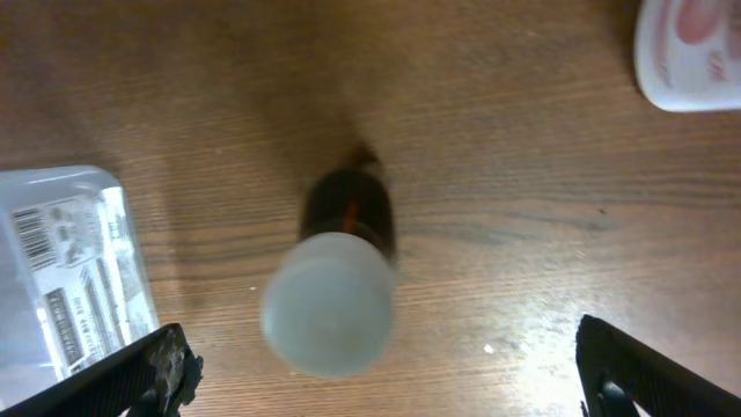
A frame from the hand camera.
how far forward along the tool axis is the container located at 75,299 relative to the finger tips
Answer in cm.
4.8cm

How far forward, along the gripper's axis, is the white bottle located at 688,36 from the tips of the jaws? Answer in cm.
8.1cm

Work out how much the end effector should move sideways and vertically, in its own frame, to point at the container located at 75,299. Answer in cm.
Left: 11.7cm / down: 2.5cm

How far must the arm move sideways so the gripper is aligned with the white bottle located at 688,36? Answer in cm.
Right: 11.8cm

